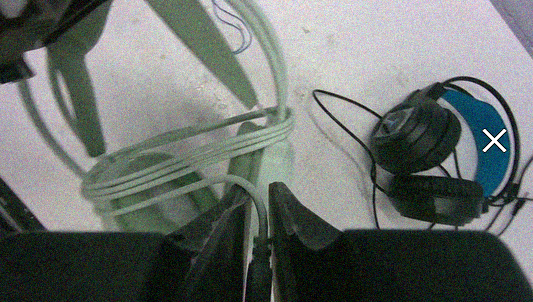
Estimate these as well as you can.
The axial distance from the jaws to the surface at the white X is 175 mm.
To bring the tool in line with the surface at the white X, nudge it right.
